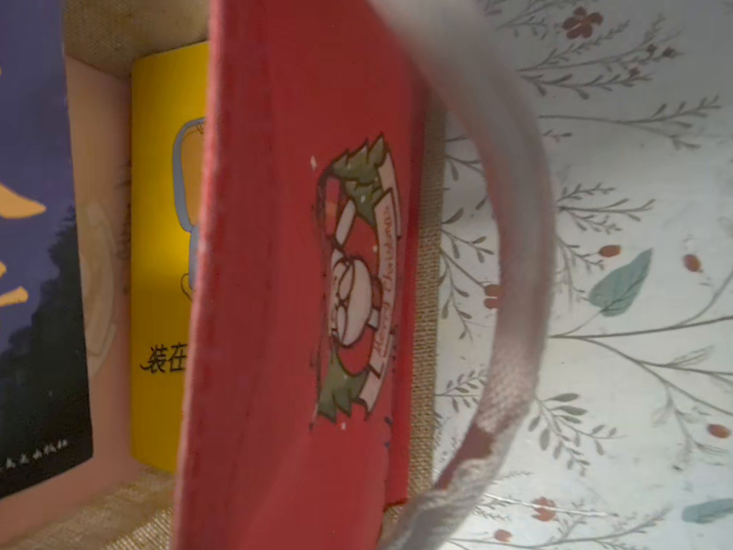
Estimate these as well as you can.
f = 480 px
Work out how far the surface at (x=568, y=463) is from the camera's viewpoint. The depth is 10.8 in.
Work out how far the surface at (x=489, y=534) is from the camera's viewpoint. The depth is 11.0 in.
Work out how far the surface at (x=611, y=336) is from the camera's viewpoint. The depth is 10.8 in.
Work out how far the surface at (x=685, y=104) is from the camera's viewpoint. The depth is 10.8 in.
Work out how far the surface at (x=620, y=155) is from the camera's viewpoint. The depth is 11.0 in.
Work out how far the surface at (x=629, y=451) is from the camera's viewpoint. The depth is 10.6 in.
